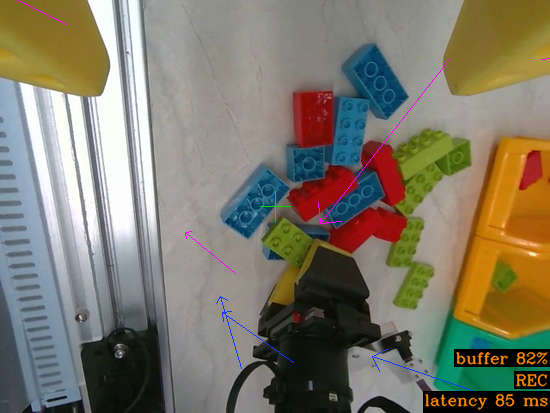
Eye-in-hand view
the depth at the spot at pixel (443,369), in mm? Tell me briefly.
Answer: About 475 millimeters from the camera.
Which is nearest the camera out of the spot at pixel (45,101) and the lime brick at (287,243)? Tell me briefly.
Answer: The spot at pixel (45,101) is in front.
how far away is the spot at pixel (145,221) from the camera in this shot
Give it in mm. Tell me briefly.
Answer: Close to 307 millimeters.
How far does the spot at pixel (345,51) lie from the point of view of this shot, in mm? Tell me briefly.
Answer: 312 millimeters or so.
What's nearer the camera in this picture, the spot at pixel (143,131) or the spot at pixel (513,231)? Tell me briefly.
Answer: Should be the spot at pixel (143,131).
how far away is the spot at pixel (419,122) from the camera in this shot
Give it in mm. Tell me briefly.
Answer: 363 millimeters, roughly.
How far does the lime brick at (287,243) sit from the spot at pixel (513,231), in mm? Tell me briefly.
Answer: Approximately 287 millimeters.
